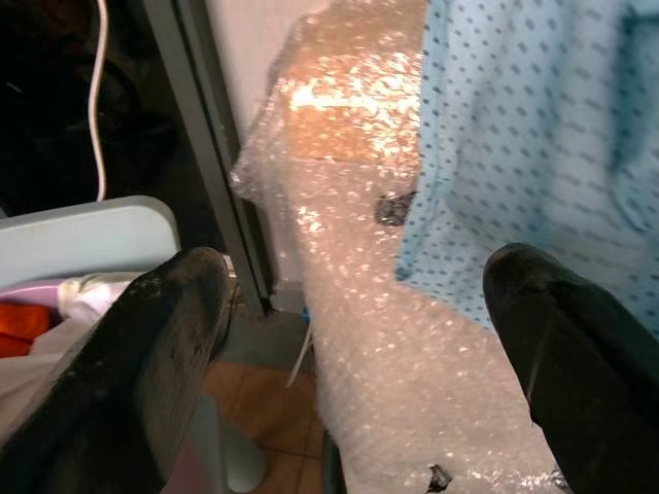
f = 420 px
**I need to know if the spot at pixel (122,275) is closer than 30 inches to the camera. (Y/N)**
Y.

**Does the camera see the spot at pixel (266,261) at a greater distance than the spot at pixel (298,106)? (Y/N)**
Y.

**Roughly how far is the spot at pixel (137,327) from the spot at pixel (122,275) in the actual scene? Round it.**
15 inches.

**what is distance of the spot at pixel (574,317) to the camera
Round it.**
3 inches.

